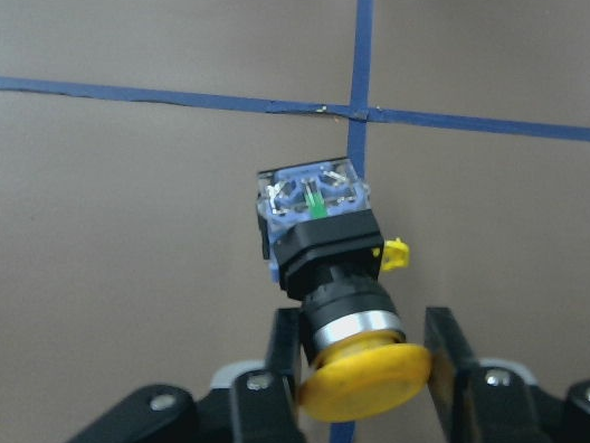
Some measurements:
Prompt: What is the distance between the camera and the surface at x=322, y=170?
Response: ~181 mm

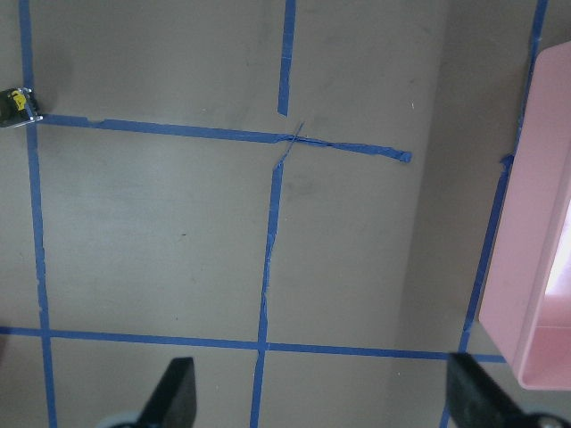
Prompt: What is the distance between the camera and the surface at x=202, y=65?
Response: ~392 mm

